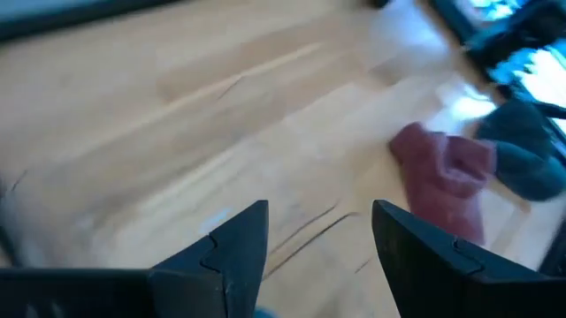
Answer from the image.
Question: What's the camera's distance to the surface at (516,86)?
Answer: 65.6 centimeters

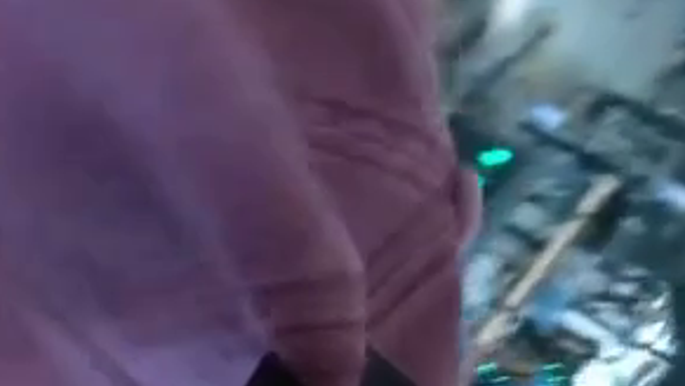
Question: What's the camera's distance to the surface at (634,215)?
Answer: 425.6 centimeters

